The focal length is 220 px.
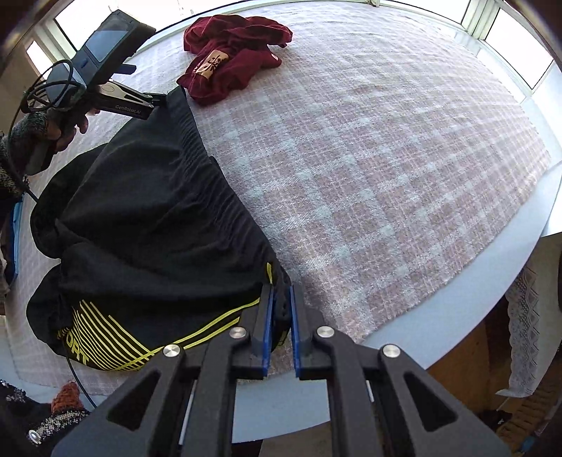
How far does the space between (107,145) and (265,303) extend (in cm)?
29.8

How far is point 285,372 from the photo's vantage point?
0.501 feet

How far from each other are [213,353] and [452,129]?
1.135 ft

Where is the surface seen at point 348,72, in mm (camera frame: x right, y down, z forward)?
(91, -225, 226)

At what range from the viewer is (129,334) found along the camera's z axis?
0.473ft

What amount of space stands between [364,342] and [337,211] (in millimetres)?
116

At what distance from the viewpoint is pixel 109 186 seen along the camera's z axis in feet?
0.575

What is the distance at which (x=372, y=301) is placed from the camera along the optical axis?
6.42 inches

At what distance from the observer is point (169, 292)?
0.149 metres

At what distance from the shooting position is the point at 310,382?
150 millimetres

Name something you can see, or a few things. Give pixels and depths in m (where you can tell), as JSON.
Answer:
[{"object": "white lace cloth", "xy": [523, 333]}, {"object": "pink checked cloth", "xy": [386, 158], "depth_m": 0.192}]

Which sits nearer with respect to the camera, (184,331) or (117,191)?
(184,331)

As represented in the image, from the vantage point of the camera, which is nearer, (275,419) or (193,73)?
(275,419)

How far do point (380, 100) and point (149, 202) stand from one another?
0.933ft

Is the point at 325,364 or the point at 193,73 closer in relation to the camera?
the point at 325,364

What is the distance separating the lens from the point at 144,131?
19.6cm

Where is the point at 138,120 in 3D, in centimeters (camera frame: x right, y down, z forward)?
(-19.0, -15.1, 20.6)

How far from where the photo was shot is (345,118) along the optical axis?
20.5 centimetres
